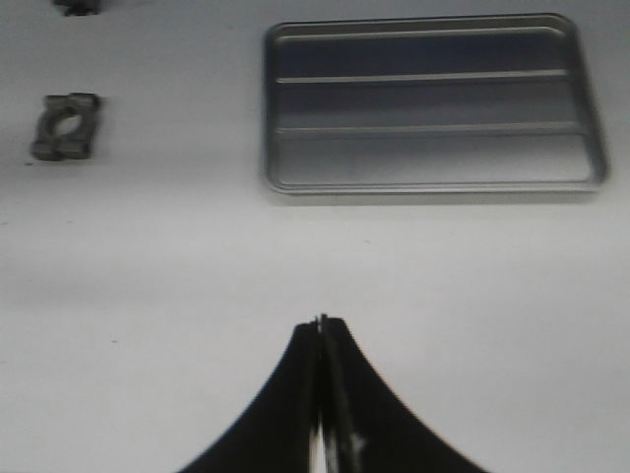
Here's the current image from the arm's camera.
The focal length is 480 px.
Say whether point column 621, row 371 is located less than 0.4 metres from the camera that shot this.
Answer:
Yes
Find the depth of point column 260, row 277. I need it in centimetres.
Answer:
32.4 centimetres
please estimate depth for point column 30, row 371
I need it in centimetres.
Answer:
31.2 centimetres
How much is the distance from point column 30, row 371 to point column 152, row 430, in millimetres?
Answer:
90 millimetres
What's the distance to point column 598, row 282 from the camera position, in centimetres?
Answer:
30.9 centimetres
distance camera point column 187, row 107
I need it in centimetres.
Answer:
37.5 centimetres
